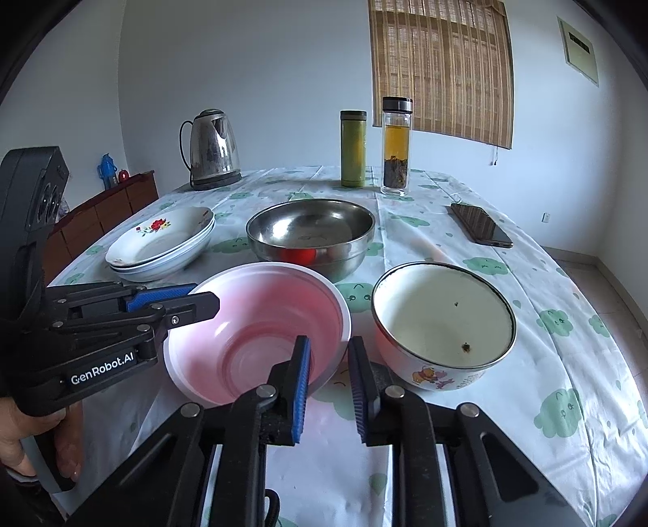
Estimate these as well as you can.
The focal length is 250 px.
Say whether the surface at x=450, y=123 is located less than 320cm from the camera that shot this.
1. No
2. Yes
2
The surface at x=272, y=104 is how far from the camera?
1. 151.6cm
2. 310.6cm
1
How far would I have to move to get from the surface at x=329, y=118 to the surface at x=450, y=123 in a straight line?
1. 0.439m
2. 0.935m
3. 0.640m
2
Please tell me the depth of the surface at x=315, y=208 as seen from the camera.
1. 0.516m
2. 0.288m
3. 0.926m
2
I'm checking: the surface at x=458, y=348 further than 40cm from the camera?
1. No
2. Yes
1
